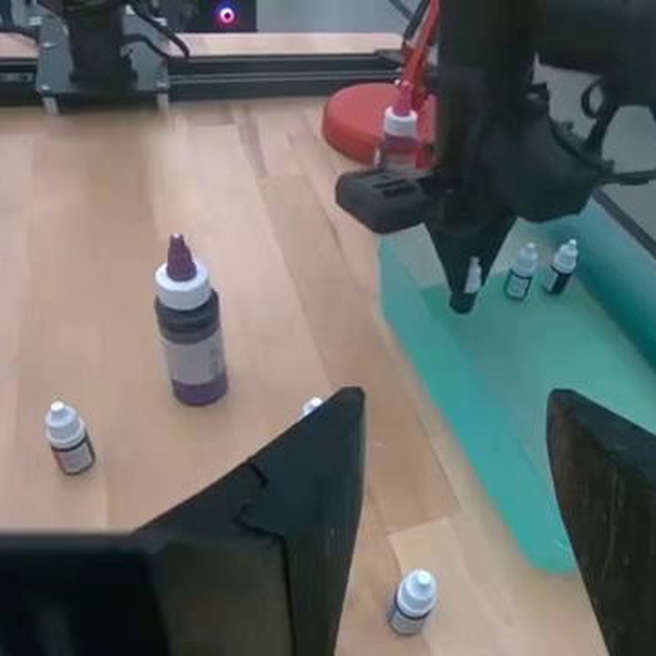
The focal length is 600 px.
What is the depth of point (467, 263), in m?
0.41
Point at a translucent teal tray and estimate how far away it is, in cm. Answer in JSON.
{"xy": [622, 339], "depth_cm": 46.5}
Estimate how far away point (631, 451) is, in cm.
7.9
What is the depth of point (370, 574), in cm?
31.3
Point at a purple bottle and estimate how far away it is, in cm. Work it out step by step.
Location: (188, 299)
Edge pixels: (159, 325), (219, 313)
Apparent size = sqrt((219 - 159)^2 + (325 - 313)^2) = 61 px
True size: about 3.3 cm
Distance = focal length * true size / apparent size = 600 * 3.3 / 61 = 32.5 cm
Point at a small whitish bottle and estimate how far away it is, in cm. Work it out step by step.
Location: (556, 276)
Edge pixels: (548, 292), (576, 241)
Apparent size = sqrt((576 - 548)^2 + (292 - 241)^2) = 58 px
True size: about 4.7 cm
Distance = focal length * true size / apparent size = 600 * 4.7 / 58 = 48.6 cm
